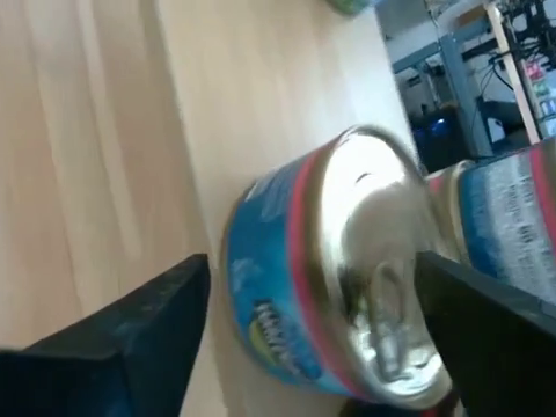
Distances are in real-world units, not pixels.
If I drew a straight line from the spot at x=4, y=147 to the spot at x=6, y=90, how long would it be? Roughly is fine.
Looks like 36 mm.
If I drew a straight line from the spot at x=278, y=233 to the spot at x=92, y=331, how long would it be? Roughly is fine.
Looks like 66 mm.
If I drew a straight line from the spot at x=470, y=206 to the spot at x=48, y=141, how long would it be? Roughly is fine.
Looks like 241 mm.
What's the distance to the spot at x=470, y=206 from the camera position? Roughly is fine.
Around 165 mm.
What's the z-distance of the spot at x=241, y=273 from the camera? Roughly is fine.
Depth: 127 mm.
Can you tell if the spot at x=92, y=331 is closer to the camera than the spot at x=6, y=90? Return a boolean.
true
